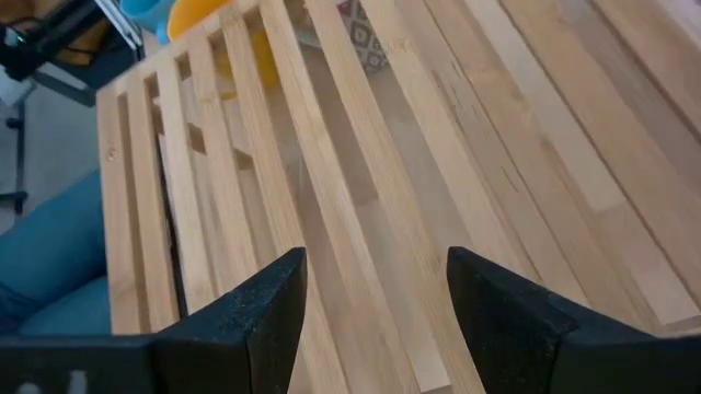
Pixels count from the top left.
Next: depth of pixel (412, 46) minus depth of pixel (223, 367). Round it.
Around 11cm deeper.

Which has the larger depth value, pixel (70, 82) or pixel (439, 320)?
Pixel (70, 82), it's more distant.

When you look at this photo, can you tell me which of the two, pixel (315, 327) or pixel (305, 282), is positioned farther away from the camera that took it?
That's pixel (315, 327).

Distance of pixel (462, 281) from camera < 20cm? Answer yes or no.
Yes

